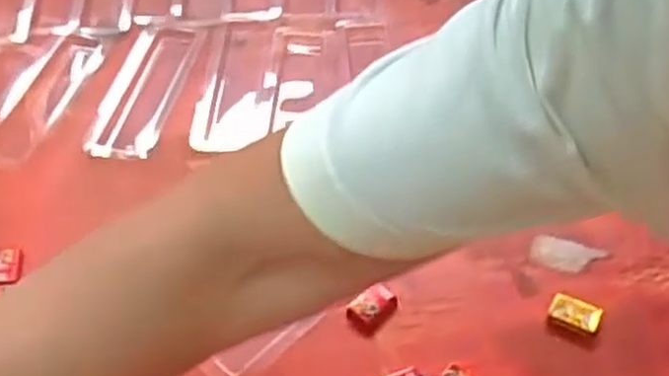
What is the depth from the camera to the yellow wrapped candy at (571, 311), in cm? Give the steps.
Edges: (549, 304), (600, 324)
Actual size parallel to the image plane: about 3.0 cm
Size in pixels = sqrt((600 - 549)^2 + (324 - 304)^2) = 55 px
Focal length: about 760 px
Distance = focal length * actual size / size in pixels = 760 * 3.0 / 55 = 41.5 cm
